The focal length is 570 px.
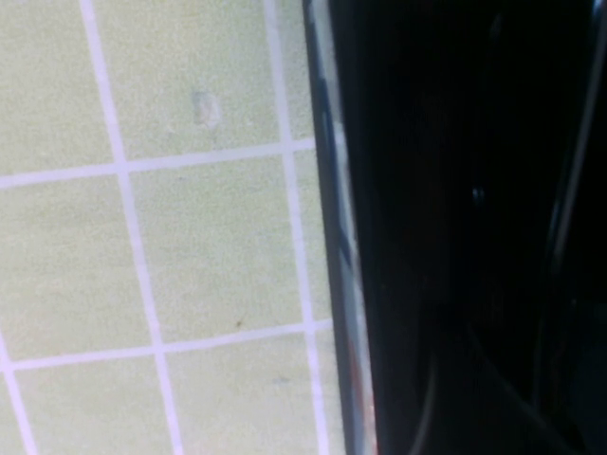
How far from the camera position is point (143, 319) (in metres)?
0.154

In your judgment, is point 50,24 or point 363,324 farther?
point 363,324

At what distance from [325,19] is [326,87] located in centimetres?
1.5

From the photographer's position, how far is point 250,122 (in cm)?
14.1

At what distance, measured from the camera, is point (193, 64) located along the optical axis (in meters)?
0.137

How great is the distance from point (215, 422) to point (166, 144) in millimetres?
78

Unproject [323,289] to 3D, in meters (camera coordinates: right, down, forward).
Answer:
(0.006, 0.013, 0.154)

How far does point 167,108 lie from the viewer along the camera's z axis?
0.139 metres

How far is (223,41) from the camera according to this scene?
0.136m

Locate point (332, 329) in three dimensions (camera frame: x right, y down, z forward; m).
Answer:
(0.008, 0.025, 0.158)

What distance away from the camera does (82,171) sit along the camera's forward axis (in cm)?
14.2

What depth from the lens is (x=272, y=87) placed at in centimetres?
13.9

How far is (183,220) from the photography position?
0.147 meters

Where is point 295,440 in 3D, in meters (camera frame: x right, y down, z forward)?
(-0.002, 0.058, 0.166)

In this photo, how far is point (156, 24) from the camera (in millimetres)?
134

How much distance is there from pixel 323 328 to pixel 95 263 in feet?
0.205

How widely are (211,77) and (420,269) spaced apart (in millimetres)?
69

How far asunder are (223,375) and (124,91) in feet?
0.258

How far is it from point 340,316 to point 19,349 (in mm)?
86

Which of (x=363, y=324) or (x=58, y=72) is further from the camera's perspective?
(x=363, y=324)
